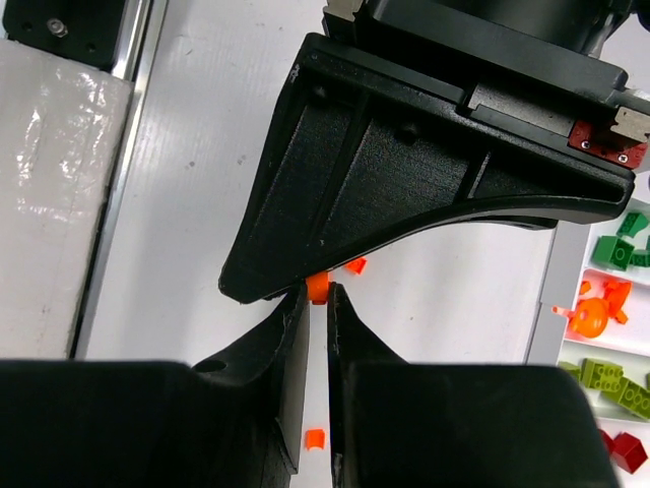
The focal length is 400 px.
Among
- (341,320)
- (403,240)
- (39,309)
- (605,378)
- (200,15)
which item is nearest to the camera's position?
(341,320)

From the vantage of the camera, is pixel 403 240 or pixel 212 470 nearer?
pixel 212 470

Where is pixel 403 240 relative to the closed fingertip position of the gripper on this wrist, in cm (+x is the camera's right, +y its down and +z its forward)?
(7.4, -2.0, 24.3)

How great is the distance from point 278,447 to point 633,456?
1.981 ft

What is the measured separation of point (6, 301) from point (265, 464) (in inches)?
12.88

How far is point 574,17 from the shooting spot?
0.115m

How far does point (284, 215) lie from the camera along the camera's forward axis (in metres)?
0.134

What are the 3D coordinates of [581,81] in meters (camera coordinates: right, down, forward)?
(0.063, -0.041, 0.100)

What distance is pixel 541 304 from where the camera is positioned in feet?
1.470

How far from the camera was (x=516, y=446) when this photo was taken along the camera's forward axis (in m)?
0.030

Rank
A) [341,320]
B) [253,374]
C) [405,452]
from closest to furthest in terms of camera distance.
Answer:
1. [405,452]
2. [253,374]
3. [341,320]

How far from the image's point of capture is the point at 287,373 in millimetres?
73

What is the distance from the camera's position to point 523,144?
0.109 metres

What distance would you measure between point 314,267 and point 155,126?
0.825 feet

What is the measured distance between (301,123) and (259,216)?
0.034 m

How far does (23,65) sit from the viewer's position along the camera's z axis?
0.936ft

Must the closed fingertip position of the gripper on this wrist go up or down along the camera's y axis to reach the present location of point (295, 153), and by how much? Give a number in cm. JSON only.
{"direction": "up", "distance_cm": 4.8}

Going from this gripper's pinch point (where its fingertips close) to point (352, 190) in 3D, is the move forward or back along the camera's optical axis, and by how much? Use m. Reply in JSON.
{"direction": "back", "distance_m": 0.020}

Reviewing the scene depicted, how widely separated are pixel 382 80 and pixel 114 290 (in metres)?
0.292

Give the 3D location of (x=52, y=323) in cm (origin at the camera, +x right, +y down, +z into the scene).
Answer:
(-21.6, 6.3, 30.4)

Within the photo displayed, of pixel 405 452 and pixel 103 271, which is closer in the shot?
pixel 405 452

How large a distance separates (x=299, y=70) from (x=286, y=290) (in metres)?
0.072

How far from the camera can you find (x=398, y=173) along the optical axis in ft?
0.413

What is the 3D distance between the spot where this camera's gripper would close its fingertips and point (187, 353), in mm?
238

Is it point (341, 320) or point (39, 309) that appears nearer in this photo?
point (341, 320)

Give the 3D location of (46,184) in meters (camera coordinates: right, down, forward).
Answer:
(-0.215, -0.043, 0.296)

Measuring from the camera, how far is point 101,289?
0.317 metres
